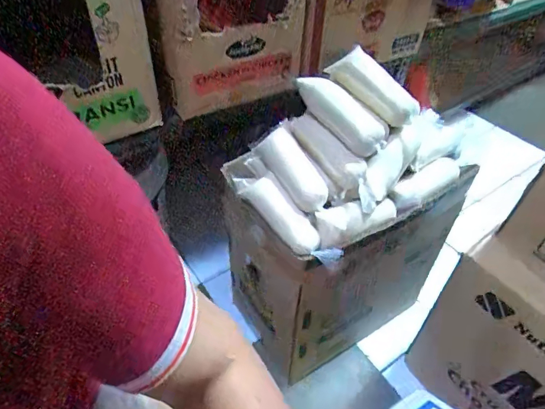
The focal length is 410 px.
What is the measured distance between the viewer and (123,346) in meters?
0.266

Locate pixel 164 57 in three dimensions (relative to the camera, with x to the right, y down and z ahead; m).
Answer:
(-0.162, -0.220, 0.617)

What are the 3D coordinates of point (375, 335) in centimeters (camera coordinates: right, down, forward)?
(25.4, 32.4, 102.0)

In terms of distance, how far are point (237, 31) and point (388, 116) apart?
0.785ft

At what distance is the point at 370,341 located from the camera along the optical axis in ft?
3.311

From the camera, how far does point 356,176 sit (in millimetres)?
546

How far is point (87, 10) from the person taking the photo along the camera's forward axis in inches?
18.70

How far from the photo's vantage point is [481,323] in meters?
0.642

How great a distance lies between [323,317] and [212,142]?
0.351 meters

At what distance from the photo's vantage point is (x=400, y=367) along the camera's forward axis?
87.1 centimetres

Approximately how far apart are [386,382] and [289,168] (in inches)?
21.50

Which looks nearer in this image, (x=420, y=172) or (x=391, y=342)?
(x=420, y=172)

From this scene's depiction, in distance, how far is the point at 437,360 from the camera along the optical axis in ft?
2.428

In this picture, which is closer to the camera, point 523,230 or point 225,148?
point 523,230

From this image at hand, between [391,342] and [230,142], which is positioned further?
[391,342]

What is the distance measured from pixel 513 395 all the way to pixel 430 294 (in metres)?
0.459

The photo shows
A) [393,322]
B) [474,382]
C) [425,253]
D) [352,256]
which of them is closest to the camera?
[352,256]

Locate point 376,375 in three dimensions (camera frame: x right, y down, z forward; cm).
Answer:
(21.9, 36.0, 86.9)

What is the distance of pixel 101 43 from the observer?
0.506 metres

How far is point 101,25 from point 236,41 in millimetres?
171

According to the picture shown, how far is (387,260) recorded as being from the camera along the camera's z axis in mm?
686

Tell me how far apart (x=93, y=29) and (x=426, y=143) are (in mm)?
473

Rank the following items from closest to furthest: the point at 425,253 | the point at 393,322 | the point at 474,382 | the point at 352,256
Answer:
the point at 352,256
the point at 474,382
the point at 425,253
the point at 393,322
